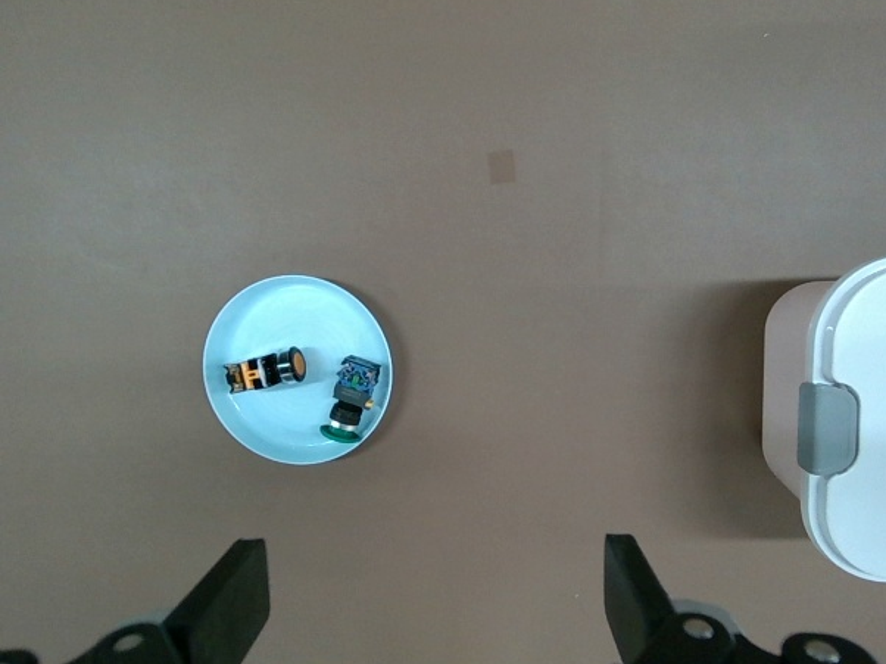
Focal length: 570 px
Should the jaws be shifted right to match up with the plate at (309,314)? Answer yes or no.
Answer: no
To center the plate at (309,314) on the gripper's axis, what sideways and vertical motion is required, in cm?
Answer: 15.2 centimetres left; 4.5 centimetres up
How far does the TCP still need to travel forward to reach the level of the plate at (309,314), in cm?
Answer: 39.6 centimetres
